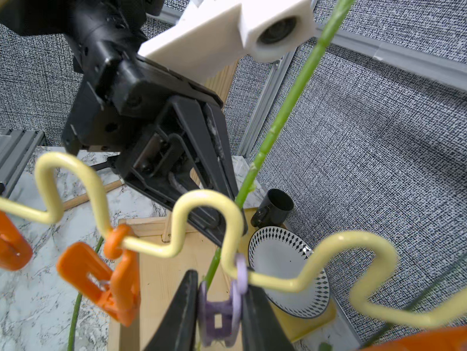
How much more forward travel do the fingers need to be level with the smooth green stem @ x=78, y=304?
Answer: It's 144 millimeters.
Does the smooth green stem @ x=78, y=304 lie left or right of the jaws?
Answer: Left, judging by the image.
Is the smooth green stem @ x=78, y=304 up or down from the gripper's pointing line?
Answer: The gripper should go down.
